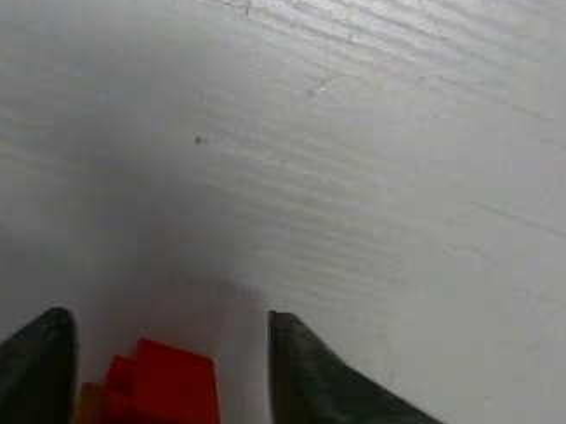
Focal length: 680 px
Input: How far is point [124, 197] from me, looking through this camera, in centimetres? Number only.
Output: 15.0
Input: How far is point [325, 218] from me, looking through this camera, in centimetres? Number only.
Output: 15.9
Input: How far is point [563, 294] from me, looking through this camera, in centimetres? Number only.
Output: 17.3
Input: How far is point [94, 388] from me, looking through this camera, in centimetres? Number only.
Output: 15.8
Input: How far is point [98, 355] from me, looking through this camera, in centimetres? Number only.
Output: 16.0
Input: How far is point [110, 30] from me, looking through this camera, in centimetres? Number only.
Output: 14.1
